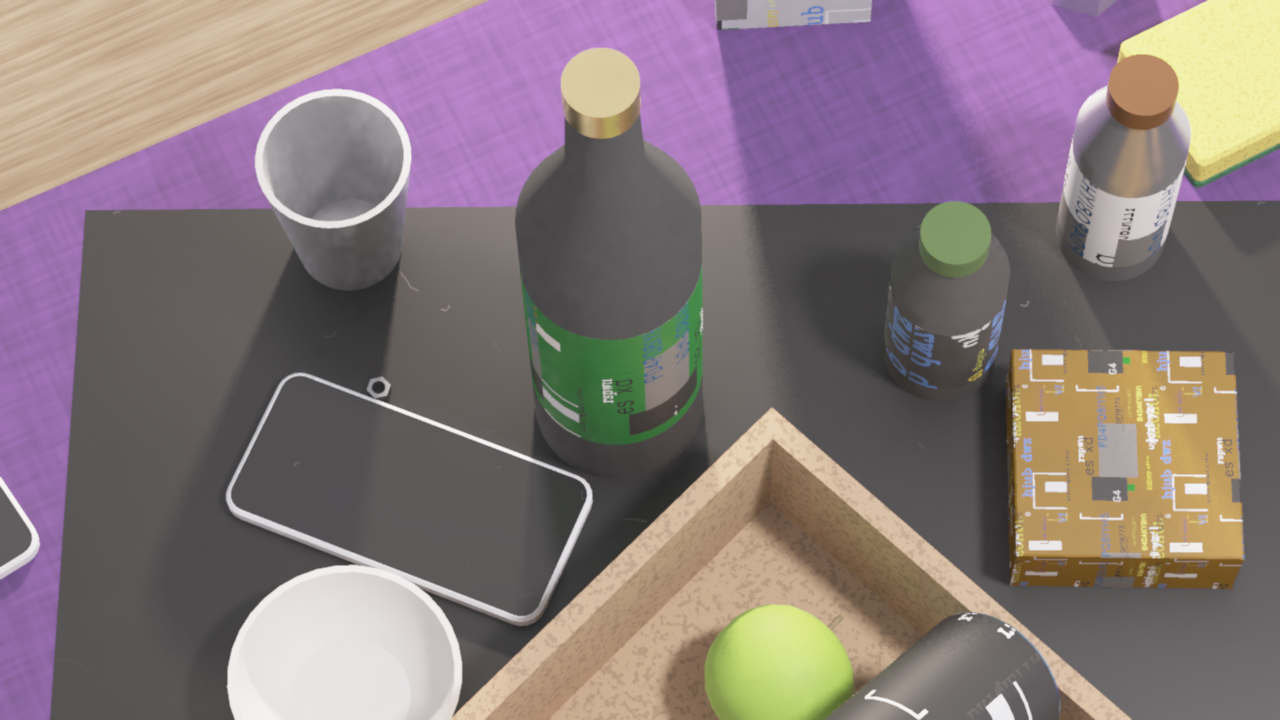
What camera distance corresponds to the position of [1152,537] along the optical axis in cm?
158.4

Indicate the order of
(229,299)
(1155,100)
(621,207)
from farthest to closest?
(229,299)
(1155,100)
(621,207)

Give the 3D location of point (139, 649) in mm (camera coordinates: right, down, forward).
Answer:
(-220, 127, 1611)

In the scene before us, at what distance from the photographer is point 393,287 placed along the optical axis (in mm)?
1681

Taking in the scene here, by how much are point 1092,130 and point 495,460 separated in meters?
0.302

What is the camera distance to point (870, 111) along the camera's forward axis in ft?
5.626

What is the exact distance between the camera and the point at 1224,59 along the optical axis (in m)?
1.694

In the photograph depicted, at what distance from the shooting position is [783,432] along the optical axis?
156.7 cm

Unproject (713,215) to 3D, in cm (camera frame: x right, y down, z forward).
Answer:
(3.4, -6.7, 169.4)

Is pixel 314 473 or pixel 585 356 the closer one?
pixel 585 356

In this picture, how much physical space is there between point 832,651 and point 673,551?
0.266ft

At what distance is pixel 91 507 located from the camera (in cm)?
163.9

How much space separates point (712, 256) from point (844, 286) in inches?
2.46

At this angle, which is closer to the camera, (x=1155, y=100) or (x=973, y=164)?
(x=1155, y=100)

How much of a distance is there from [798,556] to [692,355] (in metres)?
0.114

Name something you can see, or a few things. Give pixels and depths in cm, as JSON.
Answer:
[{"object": "cup", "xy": [338, 180], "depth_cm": 168.2}]

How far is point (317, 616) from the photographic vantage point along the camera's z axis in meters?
1.602

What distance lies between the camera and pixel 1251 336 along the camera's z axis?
5.458 feet
